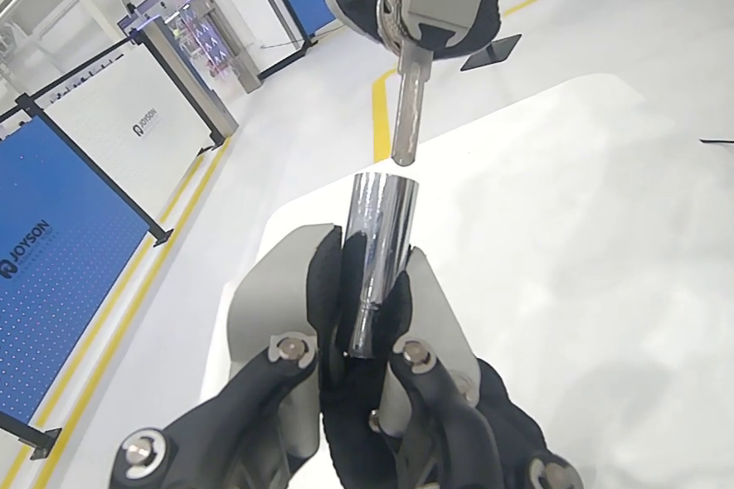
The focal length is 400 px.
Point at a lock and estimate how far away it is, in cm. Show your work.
Position in the image: (379, 254)
Endpoints: (359, 358), (387, 174)
Apparent size = sqrt((387 - 359)^2 + (358 - 174)^2) = 186 px
True size ≈ 5.1 cm
Distance from the camera = focal length * true size / apparent size = 400 * 5.1 / 186 = 11.0 cm
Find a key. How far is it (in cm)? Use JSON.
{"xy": [410, 113], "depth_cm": 12.5}
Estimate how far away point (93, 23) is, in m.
4.632
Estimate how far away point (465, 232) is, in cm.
47.6
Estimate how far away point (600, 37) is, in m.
1.816
